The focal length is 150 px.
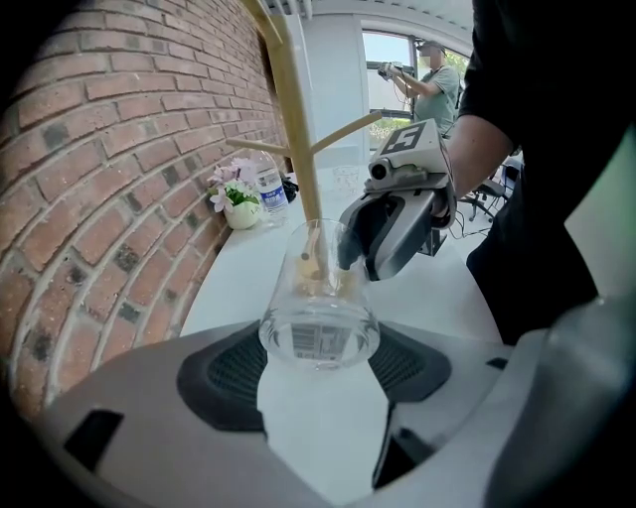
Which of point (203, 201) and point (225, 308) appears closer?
point (225, 308)

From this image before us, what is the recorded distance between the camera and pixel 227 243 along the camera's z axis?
1.327 ft

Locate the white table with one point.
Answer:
(239, 288)

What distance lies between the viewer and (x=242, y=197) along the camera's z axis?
37.2cm

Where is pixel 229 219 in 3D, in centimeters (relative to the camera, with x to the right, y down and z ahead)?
(-27.1, -9.4, 41.5)

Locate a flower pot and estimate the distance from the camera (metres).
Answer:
(241, 209), 0.395 metres

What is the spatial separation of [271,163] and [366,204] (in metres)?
0.27

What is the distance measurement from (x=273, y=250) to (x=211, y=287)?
0.17 meters

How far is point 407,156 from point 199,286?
1.541 feet

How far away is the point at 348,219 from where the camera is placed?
0.17 m

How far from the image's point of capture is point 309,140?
11.7cm

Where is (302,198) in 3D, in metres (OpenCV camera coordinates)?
(-0.017, -0.057, 0.159)

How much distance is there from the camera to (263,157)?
0.30 meters

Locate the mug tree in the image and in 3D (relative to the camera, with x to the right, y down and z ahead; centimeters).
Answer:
(296,140), at (-1.8, -9.6, 11.3)

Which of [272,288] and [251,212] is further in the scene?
[251,212]

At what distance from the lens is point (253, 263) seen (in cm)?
33.7

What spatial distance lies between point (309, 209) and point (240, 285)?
9.38 inches

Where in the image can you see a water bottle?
(271, 190)

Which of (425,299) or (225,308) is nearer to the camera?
(425,299)

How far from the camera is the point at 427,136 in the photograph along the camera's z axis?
0.11 m

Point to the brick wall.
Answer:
(108, 178)

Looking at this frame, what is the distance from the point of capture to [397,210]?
0.13m

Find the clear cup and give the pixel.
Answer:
(320, 298)
